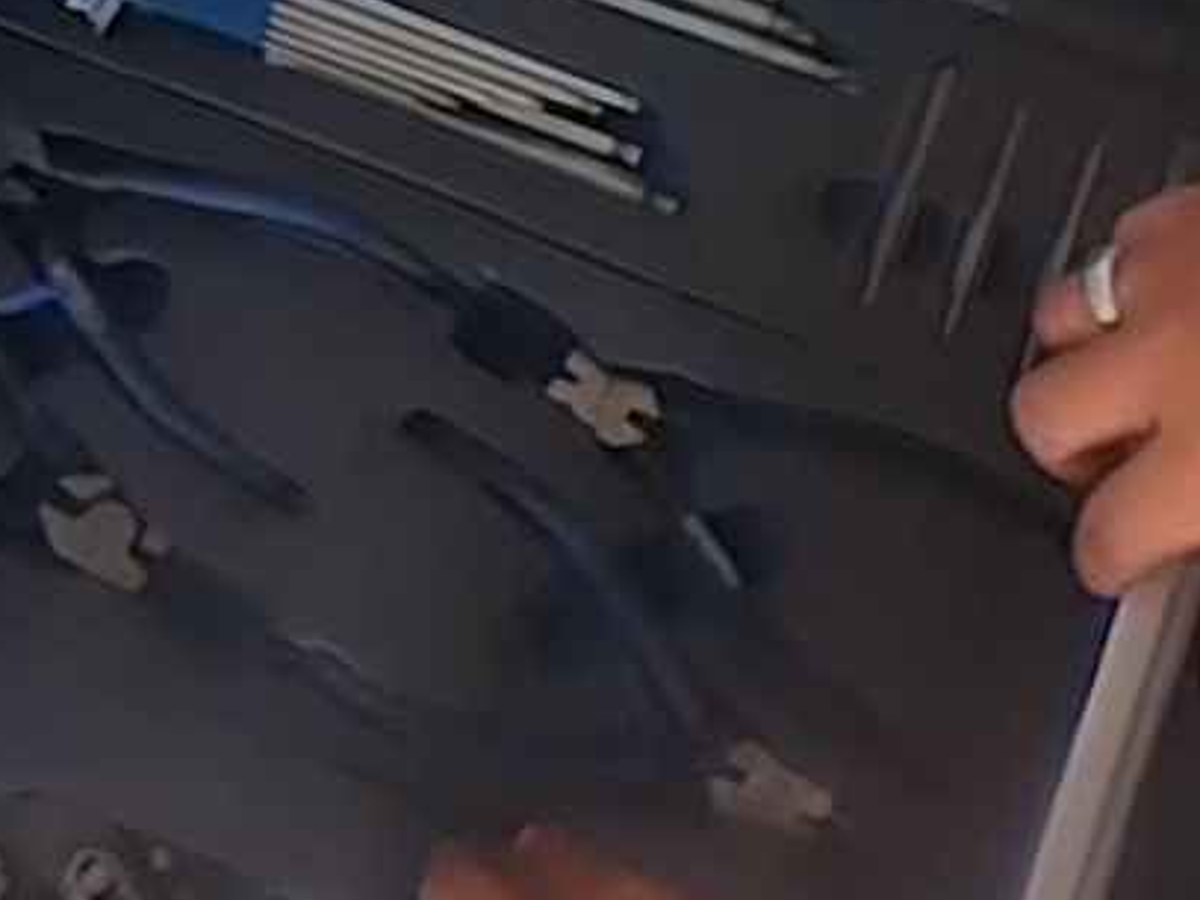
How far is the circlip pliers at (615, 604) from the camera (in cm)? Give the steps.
Opposite edges: (435, 413), (805, 836)
Real span across the line of sight ≈ 14.4 cm
Span in the image = √((805 - 435)² + (836 - 413)²) = 562 px
Focal length ≈ 2050 px
Depth = focal length × real span / span in the image = 2050 × 14.4 / 562 = 52.5 cm
